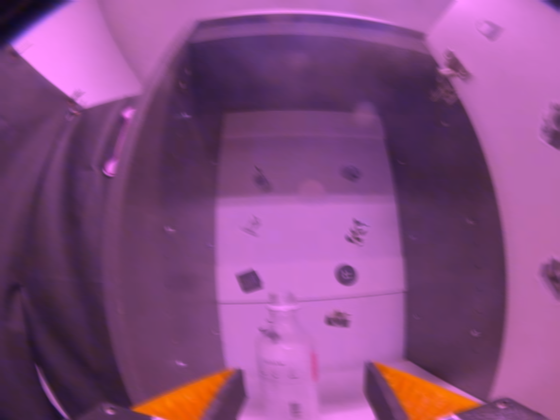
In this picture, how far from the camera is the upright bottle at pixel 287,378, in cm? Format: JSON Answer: {"estimate_cm": 20.6}
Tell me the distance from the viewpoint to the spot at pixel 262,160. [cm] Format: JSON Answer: {"estimate_cm": 56.1}
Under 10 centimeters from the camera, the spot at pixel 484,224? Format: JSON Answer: {"estimate": false}
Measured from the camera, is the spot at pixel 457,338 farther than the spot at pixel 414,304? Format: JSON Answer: {"estimate": false}
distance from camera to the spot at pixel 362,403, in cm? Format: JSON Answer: {"estimate_cm": 26.3}
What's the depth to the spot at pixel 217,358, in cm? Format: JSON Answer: {"estimate_cm": 38.1}
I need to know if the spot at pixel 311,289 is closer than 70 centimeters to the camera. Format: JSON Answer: {"estimate": true}
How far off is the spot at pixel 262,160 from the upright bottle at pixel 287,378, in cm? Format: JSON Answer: {"estimate_cm": 47.4}
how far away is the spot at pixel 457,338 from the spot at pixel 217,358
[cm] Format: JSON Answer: {"estimate_cm": 40.5}
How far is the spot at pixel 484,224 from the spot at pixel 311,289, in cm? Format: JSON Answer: {"estimate_cm": 33.3}
